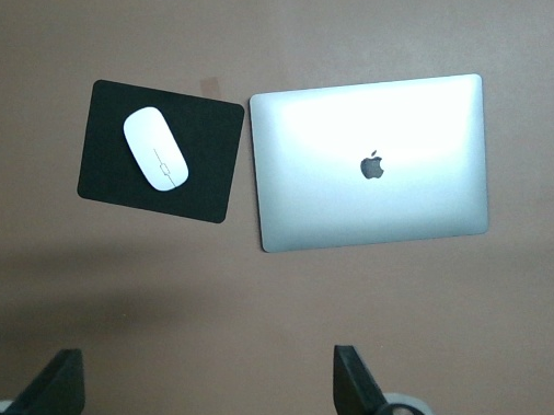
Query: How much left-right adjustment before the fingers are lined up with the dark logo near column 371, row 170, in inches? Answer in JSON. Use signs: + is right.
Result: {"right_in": 7.3}
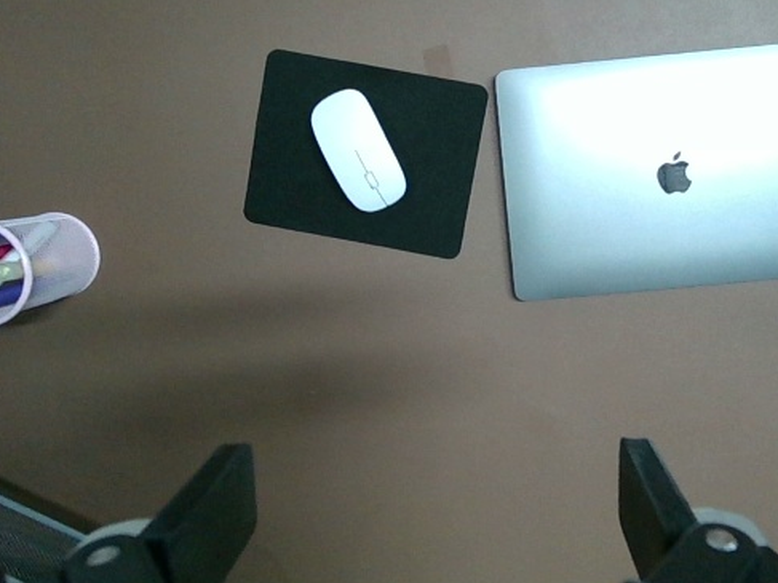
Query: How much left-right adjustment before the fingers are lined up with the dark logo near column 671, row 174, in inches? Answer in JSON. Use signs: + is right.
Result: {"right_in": 7.2}
